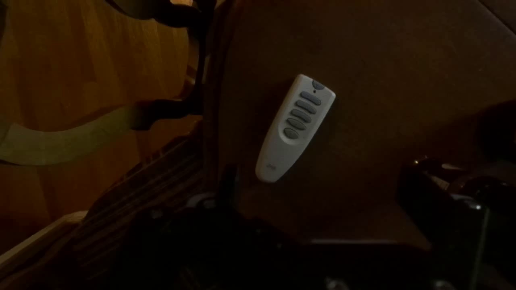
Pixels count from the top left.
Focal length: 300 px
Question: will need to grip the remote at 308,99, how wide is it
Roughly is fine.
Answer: 5 centimeters or so.

